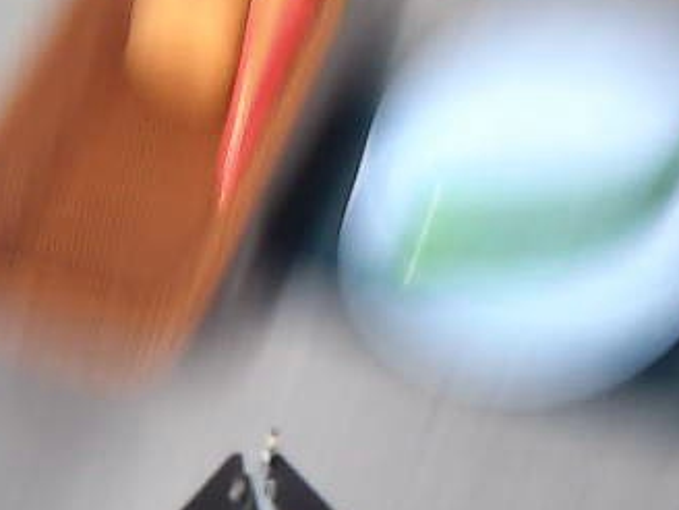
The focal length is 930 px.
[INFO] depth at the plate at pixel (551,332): 49.3 cm.
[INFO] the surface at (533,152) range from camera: 55.7 cm.
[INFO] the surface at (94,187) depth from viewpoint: 59.6 cm.
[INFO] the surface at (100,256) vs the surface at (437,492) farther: The surface at (100,256).
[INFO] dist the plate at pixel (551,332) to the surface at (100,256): 26.9 cm.
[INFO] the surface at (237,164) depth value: 52.8 cm.
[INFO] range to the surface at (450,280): 52.1 cm.
